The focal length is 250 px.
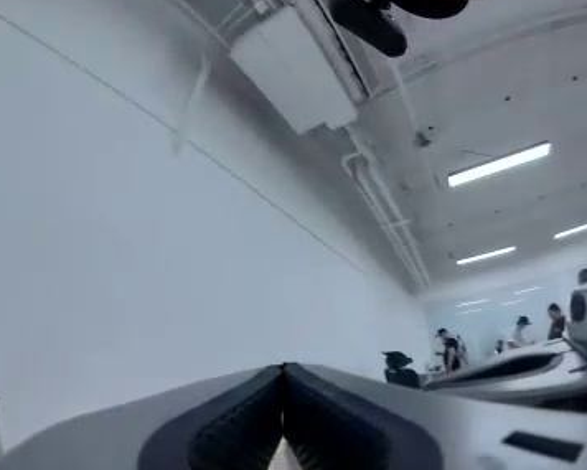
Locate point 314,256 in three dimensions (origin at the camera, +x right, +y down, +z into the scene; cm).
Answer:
(17.3, 17.8, 206.6)

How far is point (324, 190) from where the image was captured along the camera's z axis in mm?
2715

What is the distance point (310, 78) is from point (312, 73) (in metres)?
0.041

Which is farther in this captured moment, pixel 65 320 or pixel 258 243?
pixel 258 243

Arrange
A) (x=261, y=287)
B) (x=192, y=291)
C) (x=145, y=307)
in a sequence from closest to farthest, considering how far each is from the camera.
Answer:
(x=145, y=307)
(x=192, y=291)
(x=261, y=287)

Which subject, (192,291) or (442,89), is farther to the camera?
(442,89)

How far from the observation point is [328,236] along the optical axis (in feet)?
8.020

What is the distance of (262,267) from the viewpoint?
147.5 centimetres

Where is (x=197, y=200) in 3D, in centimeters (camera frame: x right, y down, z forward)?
(-48.0, -17.7, 118.3)

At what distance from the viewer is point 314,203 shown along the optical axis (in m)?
2.379

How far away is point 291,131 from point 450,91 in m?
1.985

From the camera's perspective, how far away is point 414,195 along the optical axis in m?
4.199

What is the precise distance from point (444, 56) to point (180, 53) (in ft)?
7.255

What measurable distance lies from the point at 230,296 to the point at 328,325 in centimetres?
106.6

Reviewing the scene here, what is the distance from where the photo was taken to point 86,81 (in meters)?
0.783

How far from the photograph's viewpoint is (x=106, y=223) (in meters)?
0.769

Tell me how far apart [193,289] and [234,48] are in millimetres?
1589

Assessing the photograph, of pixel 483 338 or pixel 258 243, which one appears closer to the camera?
pixel 258 243

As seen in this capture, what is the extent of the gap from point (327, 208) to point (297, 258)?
96.6 centimetres

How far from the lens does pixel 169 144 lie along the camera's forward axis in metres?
1.114

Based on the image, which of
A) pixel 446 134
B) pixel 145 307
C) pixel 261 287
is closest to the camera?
pixel 145 307

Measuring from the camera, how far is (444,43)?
5.865 ft

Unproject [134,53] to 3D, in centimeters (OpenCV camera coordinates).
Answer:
(-83.8, -100.1, 102.8)
